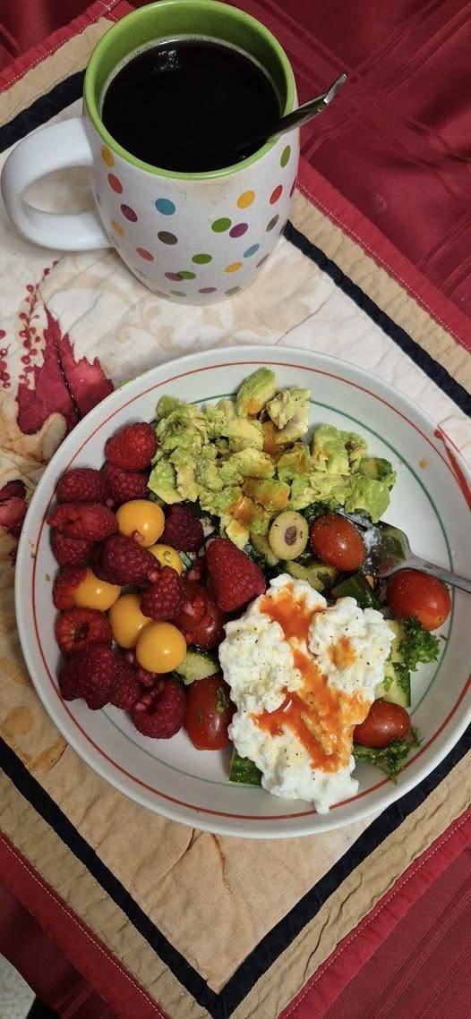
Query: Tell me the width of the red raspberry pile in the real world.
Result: 3.8 inches
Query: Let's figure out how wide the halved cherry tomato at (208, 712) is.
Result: 0.9 inches
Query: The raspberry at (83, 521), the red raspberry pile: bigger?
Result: the red raspberry pile
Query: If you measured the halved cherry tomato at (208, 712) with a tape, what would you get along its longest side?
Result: 1.4 inches
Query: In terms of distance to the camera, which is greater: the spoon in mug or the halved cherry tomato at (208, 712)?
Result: the halved cherry tomato
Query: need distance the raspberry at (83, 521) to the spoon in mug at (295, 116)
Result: 7.9 inches
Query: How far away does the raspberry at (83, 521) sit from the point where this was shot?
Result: 21.2 inches
